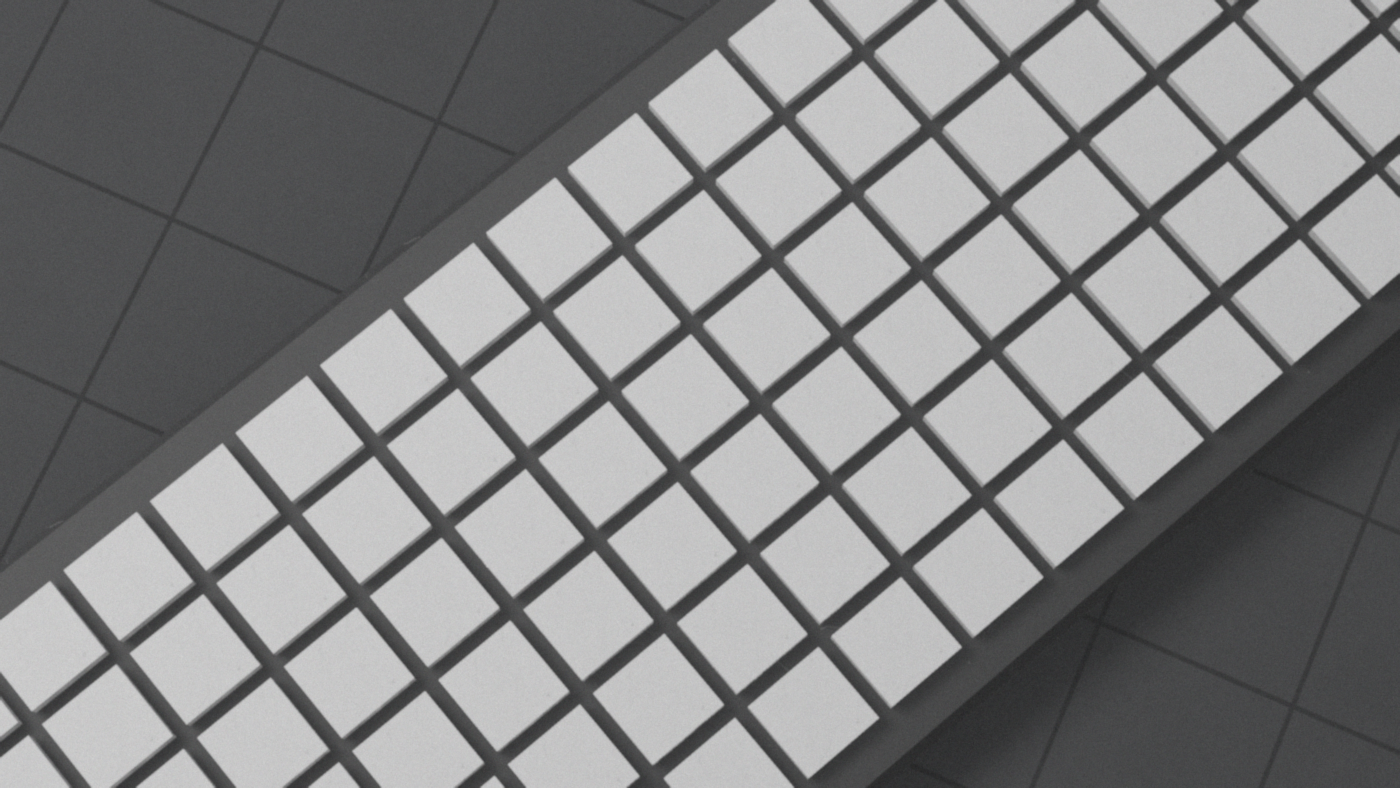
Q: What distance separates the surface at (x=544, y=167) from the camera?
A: Approximately 475 millimetres
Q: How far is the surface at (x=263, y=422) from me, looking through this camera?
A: Approximately 461 millimetres
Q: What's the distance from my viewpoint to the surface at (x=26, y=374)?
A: Approximately 481 millimetres
